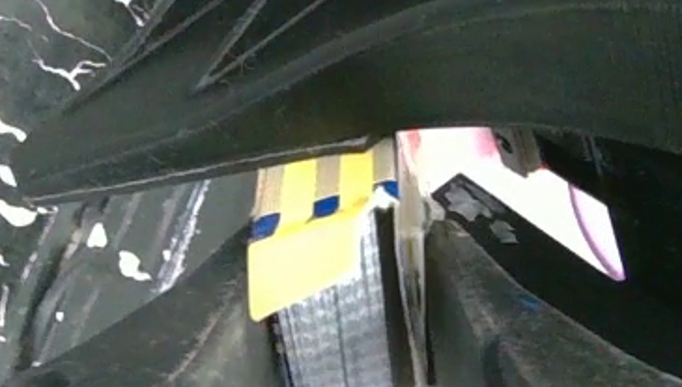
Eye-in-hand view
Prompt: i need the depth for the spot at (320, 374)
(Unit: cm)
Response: 11.2 centimetres

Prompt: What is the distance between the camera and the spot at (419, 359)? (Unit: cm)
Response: 12.2 centimetres

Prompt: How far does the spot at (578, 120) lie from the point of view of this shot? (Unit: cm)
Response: 9.0 centimetres

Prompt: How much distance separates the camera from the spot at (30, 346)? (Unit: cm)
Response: 42.7 centimetres

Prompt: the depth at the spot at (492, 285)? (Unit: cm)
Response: 10.4 centimetres

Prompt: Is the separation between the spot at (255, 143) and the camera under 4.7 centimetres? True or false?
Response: false

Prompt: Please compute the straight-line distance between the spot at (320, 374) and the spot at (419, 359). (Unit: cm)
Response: 1.8 centimetres

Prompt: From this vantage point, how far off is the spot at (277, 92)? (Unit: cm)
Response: 10.7 centimetres

